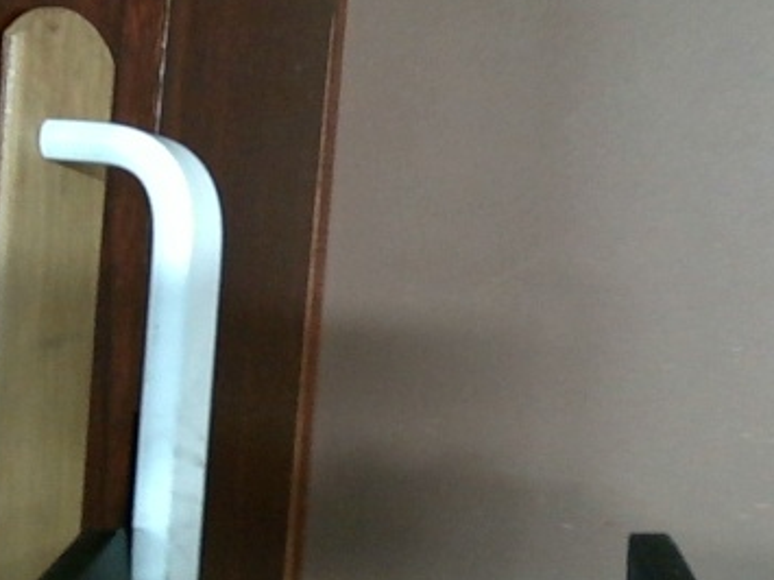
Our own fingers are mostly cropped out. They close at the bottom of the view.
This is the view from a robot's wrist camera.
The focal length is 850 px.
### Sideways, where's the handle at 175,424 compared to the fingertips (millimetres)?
left: 32 mm

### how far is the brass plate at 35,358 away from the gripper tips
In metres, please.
0.076 m

